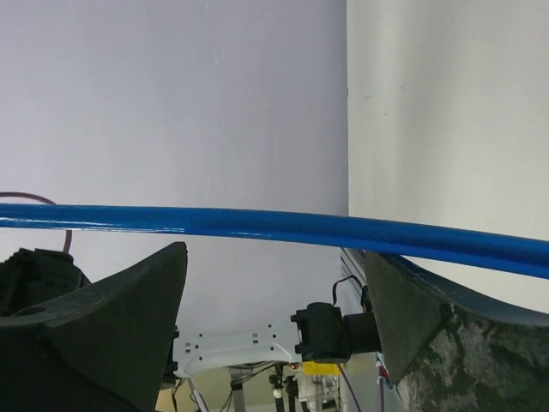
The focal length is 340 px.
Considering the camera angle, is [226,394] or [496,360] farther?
[226,394]

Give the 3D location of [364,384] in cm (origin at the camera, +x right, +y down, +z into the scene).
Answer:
(18.4, 37.1, 70.7)

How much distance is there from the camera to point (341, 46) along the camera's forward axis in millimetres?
716

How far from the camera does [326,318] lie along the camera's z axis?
526 millimetres

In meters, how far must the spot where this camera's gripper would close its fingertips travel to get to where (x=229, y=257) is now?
0.69

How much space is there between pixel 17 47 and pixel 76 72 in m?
0.12

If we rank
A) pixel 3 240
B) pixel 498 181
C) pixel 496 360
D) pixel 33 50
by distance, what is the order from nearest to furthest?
pixel 496 360 < pixel 498 181 < pixel 33 50 < pixel 3 240

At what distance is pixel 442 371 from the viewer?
81 millimetres

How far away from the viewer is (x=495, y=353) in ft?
0.20

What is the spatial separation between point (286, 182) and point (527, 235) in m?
0.57

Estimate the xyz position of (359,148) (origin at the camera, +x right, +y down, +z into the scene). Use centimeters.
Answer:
(15.3, -11.4, 62.6)

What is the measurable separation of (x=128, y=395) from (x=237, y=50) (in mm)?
724

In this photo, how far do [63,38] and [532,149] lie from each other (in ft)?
2.66

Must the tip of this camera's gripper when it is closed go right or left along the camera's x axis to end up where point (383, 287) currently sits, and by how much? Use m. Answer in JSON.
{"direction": "right", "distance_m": 0.040}

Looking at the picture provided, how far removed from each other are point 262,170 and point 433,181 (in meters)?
0.45

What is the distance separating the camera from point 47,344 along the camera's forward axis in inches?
2.37

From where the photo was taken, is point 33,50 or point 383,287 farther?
point 33,50

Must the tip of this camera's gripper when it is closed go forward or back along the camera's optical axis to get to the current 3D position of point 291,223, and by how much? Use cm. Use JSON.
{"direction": "back", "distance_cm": 4.6}

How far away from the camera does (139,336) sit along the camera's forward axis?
0.10 m

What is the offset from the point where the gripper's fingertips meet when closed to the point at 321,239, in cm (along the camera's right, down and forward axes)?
(1.4, -0.9, -4.7)

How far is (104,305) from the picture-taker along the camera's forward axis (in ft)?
0.26

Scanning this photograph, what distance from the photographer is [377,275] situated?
132 millimetres

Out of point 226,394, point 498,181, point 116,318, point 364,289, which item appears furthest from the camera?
point 226,394

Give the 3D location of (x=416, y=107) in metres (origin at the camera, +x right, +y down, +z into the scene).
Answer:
(0.166, -0.122, 0.400)

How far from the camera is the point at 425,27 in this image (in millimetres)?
365

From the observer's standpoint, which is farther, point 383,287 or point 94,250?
point 94,250
